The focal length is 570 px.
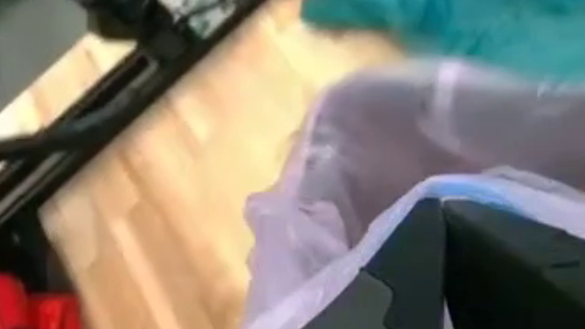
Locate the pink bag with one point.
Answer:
(522,182)

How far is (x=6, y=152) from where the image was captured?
650 mm

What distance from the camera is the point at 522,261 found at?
0.220ft

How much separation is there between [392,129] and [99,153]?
1.629 feet

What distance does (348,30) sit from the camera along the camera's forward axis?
609 millimetres

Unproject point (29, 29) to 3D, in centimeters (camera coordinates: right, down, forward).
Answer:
(-97.8, -51.7, 228.8)

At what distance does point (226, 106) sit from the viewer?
0.65 metres

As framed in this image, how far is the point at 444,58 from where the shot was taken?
0.52 metres

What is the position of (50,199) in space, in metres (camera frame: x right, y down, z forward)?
(-0.276, 0.039, 0.717)

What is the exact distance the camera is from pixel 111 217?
66.3 centimetres

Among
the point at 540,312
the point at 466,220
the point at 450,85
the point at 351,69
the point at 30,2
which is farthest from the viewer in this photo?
the point at 30,2

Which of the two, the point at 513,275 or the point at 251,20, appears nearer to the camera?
the point at 513,275

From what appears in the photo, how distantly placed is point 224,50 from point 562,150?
47.6 centimetres

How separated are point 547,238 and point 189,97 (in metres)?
0.63

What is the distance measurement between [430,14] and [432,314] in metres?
0.51

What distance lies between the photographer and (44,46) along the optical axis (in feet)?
7.24

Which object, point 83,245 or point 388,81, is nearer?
point 388,81

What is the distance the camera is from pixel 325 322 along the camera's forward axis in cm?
6.5
